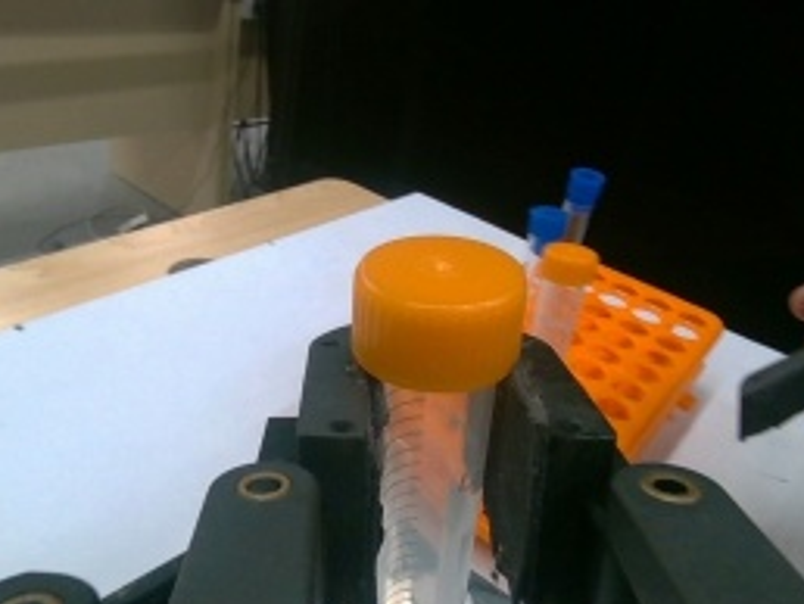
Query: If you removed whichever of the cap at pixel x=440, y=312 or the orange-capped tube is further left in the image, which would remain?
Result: The orange-capped tube
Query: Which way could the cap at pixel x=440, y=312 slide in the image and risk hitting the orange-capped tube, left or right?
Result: Right
